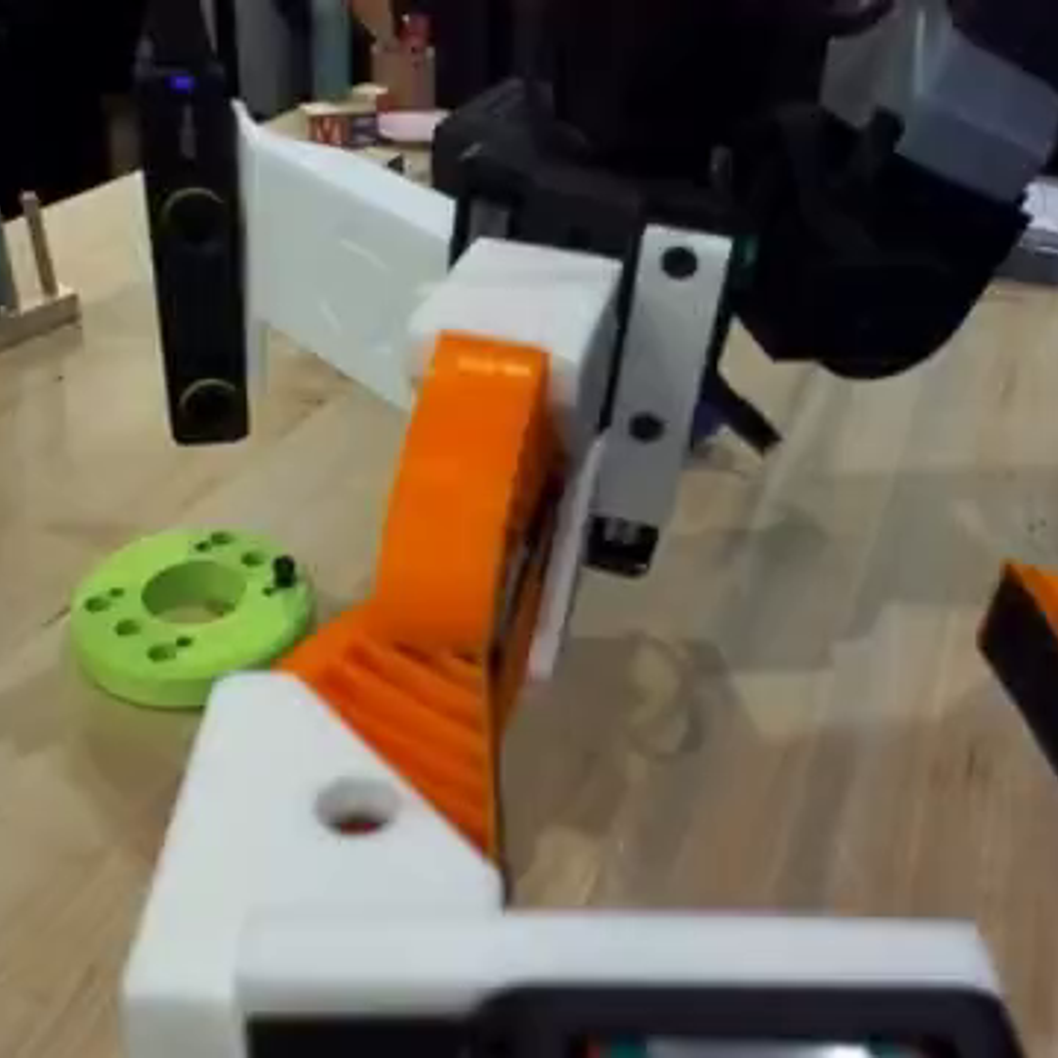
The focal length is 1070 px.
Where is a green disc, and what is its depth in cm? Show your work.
Location: (189, 612)
Opposite edges: (90, 673), (281, 551)
Size in pixels = √((281 − 90)² + (673 − 551)²) = 227 px
Actual size ≈ 8.6 cm
Distance from the camera = focal length × actual size ÷ size in pixels = 1070 × 8.6 ÷ 227 = 40.5 cm
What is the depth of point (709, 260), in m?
0.217
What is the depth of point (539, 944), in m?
0.090
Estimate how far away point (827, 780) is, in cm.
37.9
